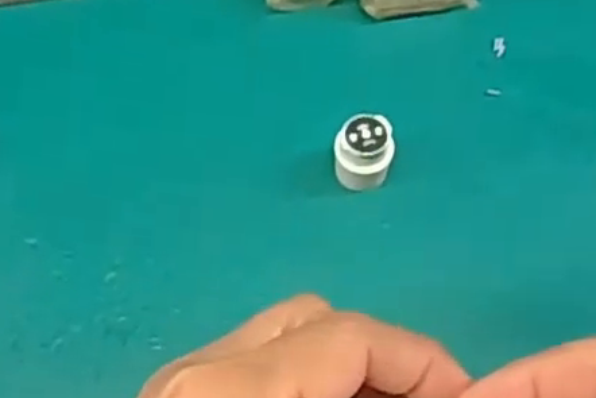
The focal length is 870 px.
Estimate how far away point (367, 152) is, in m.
0.314
